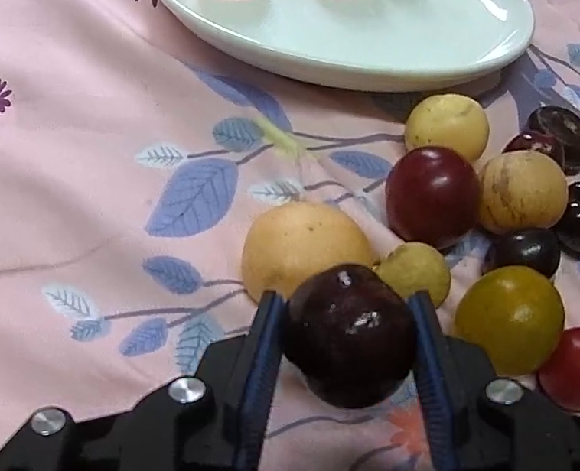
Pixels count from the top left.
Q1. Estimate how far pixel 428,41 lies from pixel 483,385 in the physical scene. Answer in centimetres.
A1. ~24.1 cm

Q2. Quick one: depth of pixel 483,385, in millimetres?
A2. ~84 mm

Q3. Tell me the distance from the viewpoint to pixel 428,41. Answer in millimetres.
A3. ~266 mm

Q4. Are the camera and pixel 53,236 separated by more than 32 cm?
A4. Nope

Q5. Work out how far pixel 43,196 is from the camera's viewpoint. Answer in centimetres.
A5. ~18.6 cm

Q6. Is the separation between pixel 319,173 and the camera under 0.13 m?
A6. Nope

